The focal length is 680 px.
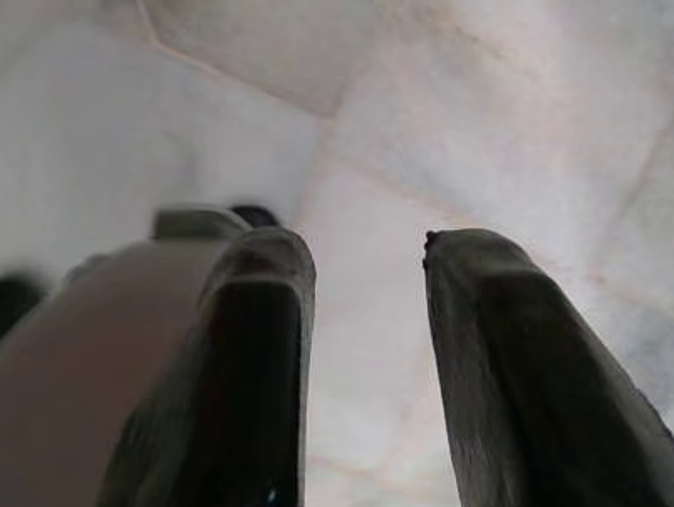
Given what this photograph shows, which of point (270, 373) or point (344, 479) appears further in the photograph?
point (344, 479)

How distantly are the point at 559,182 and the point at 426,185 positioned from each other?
0.123 m

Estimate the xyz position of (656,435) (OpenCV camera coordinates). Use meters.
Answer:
(0.030, 0.017, 0.066)

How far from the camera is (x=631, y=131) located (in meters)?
0.616

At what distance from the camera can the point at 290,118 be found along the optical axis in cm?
60.6

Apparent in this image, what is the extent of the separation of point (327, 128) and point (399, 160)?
71 millimetres

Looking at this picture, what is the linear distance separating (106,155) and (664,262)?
0.526 m

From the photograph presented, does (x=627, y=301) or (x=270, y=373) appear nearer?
(x=270, y=373)

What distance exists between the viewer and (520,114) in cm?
61.0

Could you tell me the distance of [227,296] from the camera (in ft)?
0.236

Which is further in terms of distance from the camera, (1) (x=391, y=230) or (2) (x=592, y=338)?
(1) (x=391, y=230)

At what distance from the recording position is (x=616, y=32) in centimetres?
60.0

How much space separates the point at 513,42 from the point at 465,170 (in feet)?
0.403

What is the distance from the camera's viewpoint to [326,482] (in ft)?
2.176

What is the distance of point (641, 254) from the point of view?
2.085 ft

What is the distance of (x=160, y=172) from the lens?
612 millimetres

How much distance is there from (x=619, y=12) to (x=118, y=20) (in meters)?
0.450

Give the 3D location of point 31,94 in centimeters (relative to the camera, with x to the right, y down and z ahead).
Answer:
(-27.3, -14.2, 60.0)

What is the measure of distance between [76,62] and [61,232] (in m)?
0.153

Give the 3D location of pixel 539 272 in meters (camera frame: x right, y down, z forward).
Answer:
(0.023, 0.002, 0.078)

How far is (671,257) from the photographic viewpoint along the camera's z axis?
63.7cm
